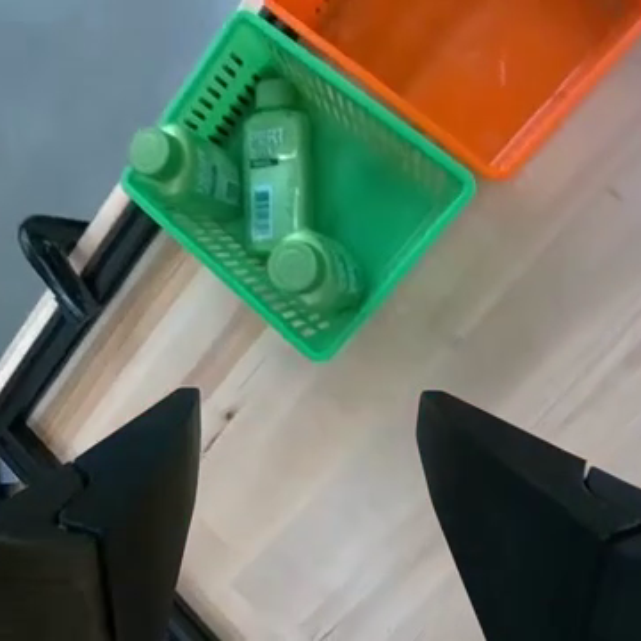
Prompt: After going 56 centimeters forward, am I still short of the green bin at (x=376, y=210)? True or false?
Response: false

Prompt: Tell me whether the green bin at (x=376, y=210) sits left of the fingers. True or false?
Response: false

